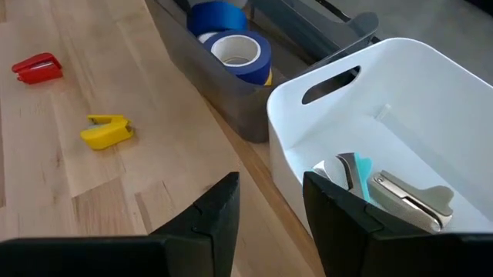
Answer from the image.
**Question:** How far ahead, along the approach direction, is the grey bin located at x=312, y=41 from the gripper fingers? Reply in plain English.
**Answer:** The approach-axis offset between the TCP and the grey bin located at x=312, y=41 is 0.209m.

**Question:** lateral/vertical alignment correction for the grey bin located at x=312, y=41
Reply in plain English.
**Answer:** For the TCP to aim directly at the grey bin located at x=312, y=41, the required in-plane correction is 0.057m to the right and 0.060m up.

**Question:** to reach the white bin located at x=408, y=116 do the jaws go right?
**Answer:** yes

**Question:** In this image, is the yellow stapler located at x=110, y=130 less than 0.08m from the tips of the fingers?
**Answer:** no

